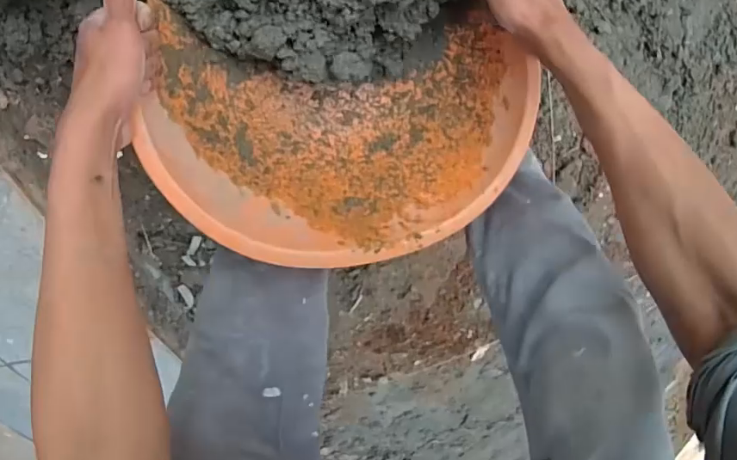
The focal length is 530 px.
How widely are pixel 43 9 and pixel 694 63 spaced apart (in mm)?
965

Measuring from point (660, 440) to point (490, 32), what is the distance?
14.86 inches

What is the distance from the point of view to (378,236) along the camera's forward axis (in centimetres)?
45.8

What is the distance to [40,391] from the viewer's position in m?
0.25

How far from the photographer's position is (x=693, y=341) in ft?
0.95

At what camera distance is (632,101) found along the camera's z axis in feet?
1.06

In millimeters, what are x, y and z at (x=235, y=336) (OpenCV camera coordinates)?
(-115, 97, 455)

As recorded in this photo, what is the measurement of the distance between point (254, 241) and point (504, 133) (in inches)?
9.42

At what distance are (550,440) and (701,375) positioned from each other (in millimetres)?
145

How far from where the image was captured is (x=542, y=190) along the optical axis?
1.651ft

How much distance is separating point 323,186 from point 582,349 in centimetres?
28.6

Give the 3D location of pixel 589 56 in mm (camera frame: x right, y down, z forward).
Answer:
(162, -116, 340)

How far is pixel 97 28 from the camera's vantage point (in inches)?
12.06

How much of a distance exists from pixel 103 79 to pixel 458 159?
32.5 centimetres

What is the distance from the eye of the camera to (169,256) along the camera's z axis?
0.80m

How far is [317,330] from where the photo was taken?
50.1cm

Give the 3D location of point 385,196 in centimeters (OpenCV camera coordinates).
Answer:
(1.6, -3.1, 50.0)

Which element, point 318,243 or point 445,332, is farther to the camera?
point 445,332

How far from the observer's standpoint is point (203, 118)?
45.9cm
